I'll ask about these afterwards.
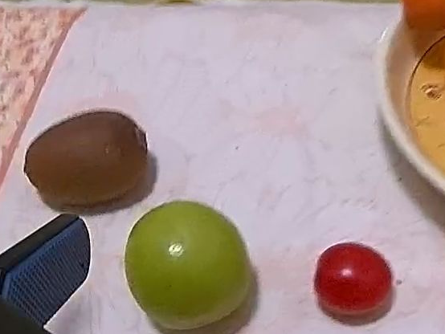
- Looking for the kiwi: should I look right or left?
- left
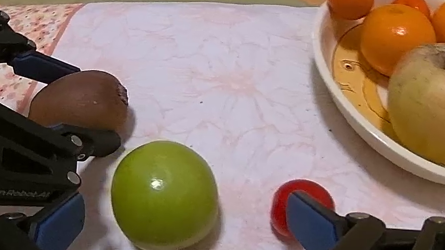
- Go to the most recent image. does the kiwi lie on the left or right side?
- left
